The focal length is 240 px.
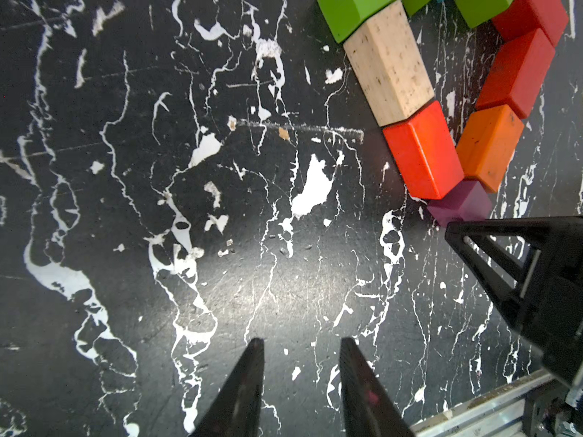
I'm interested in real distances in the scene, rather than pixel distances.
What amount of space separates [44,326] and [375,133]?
22.9 centimetres

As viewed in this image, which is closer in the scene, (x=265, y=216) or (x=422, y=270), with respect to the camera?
(x=265, y=216)

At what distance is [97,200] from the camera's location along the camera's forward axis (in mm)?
136

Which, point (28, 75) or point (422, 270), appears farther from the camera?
point (422, 270)

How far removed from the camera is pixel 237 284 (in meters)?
0.165

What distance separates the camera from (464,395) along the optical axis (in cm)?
25.6

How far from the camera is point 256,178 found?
159 mm

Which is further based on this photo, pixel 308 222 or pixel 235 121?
pixel 308 222

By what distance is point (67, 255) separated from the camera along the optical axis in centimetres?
13.6

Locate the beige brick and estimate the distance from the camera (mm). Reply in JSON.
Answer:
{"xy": [388, 71], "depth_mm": 146}

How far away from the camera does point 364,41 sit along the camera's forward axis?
147 mm

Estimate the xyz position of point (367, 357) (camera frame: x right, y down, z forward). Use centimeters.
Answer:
(6.5, 11.1, 20.7)

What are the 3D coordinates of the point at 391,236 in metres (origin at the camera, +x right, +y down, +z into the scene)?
(0.083, 0.014, 0.198)

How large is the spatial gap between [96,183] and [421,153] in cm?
19.5

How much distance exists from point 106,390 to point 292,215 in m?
0.146

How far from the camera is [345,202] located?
181mm

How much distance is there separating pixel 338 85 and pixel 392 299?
0.546 ft

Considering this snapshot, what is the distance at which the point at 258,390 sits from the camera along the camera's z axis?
8.2 cm
